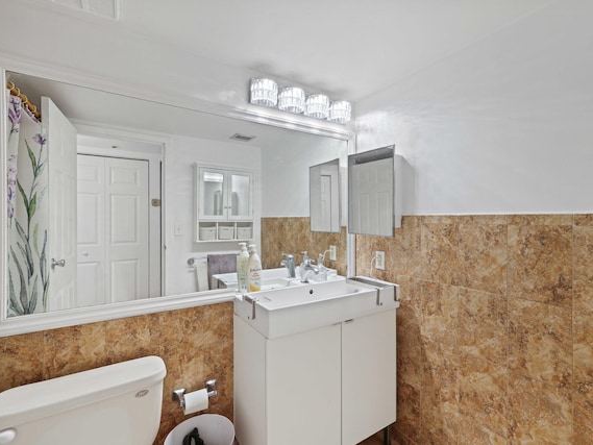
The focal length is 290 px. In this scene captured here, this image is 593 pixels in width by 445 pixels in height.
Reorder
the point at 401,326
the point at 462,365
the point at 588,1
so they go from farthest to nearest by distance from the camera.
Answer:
the point at 401,326, the point at 462,365, the point at 588,1

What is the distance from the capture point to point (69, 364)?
44.7 inches

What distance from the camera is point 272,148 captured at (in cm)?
168

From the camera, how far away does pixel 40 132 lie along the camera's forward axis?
3.61ft

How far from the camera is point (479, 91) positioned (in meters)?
1.33

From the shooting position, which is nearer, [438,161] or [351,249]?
[438,161]

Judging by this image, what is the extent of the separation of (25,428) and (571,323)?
1905 millimetres

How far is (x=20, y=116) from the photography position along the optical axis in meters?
1.07

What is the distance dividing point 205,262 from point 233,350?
484 mm

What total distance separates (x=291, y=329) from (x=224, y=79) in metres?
1.27

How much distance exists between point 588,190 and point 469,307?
2.15 ft

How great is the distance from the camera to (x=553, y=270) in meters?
1.11

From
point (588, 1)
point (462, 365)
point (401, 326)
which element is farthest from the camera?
point (401, 326)

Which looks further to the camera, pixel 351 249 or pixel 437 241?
pixel 351 249

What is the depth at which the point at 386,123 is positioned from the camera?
5.80 ft

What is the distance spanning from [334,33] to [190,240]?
1163mm

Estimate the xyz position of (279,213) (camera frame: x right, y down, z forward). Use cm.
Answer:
(-10, -6, 171)

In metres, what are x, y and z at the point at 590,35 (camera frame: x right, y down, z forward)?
(1.04, -0.66, 1.03)

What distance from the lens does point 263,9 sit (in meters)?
1.14

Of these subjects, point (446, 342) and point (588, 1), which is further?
point (446, 342)

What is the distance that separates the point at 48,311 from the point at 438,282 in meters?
1.73

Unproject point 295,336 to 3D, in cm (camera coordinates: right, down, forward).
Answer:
(-1, 51, 129)

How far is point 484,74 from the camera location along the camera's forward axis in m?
1.32
